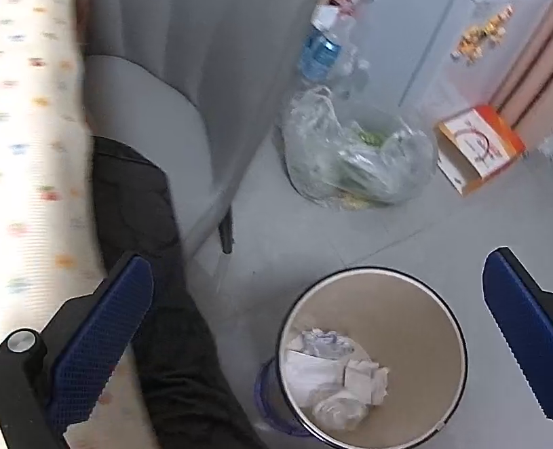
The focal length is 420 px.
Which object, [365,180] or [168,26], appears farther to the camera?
[365,180]

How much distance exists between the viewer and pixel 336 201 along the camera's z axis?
1040 millimetres

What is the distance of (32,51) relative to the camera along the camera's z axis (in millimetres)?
196

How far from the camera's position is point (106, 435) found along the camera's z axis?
0.129 m

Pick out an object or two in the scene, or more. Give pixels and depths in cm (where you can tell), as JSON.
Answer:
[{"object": "clear wrapper", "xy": [339, 413]}, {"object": "round waste bin", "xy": [309, 335], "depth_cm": 68.9}, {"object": "orange-and-white box", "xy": [478, 147], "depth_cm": 110.2}]

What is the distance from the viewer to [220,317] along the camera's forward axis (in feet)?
2.905

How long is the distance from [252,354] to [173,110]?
1.753 ft

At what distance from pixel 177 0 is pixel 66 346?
1.760 ft

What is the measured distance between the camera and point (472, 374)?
2.957ft

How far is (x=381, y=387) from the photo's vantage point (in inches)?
25.81

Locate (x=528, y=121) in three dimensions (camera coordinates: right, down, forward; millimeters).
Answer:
(803, -301, 1130)

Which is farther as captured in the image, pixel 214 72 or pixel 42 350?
pixel 214 72

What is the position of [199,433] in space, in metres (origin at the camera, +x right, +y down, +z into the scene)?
(-0.056, 0.151, 0.268)

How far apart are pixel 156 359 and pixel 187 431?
0.063 meters

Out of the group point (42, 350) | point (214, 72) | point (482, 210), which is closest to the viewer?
point (42, 350)

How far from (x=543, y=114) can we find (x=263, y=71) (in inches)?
43.22

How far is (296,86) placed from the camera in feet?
3.157

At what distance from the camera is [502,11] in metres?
0.769
